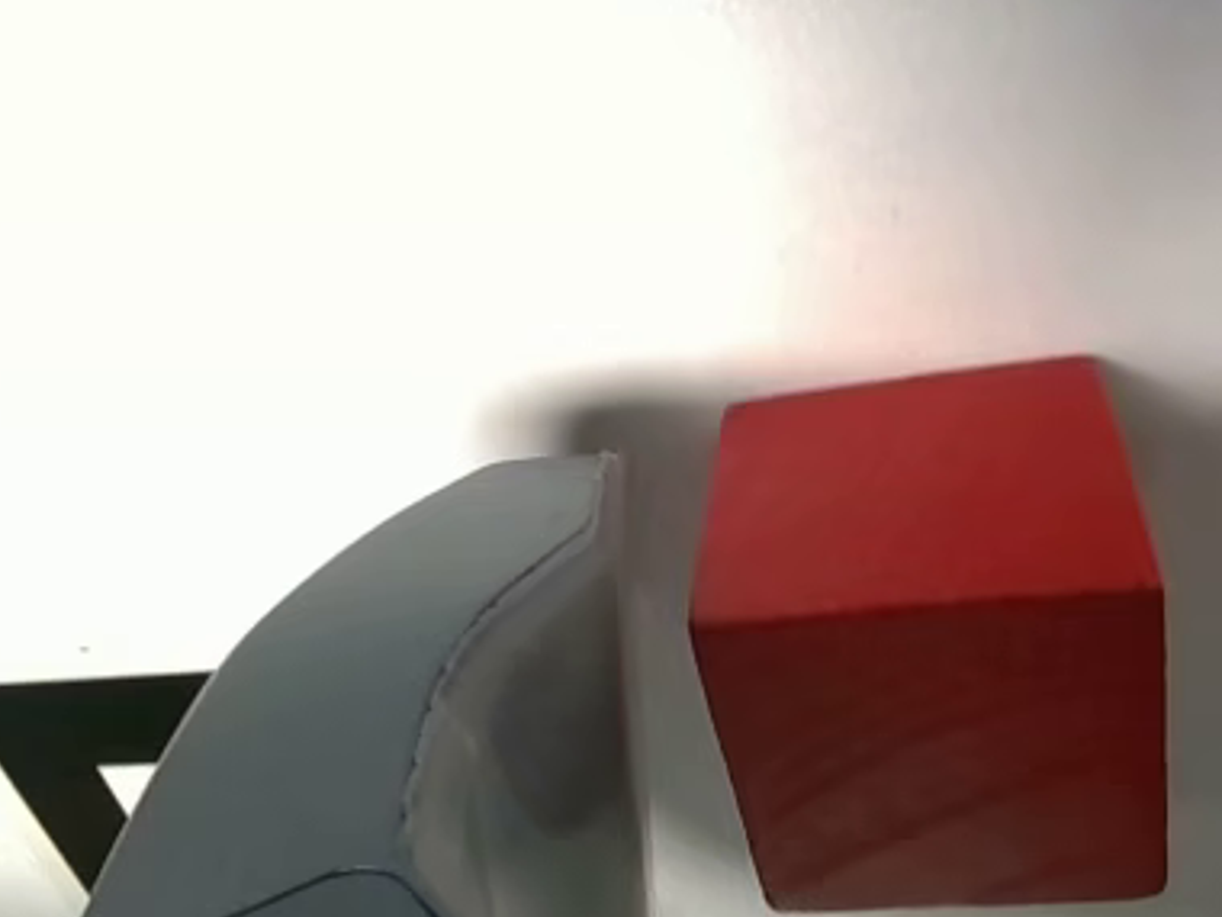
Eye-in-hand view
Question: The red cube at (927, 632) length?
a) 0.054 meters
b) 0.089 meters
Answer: a

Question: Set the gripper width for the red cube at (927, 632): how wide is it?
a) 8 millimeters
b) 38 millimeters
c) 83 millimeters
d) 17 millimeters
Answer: b

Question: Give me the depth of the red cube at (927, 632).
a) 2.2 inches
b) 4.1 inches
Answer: b

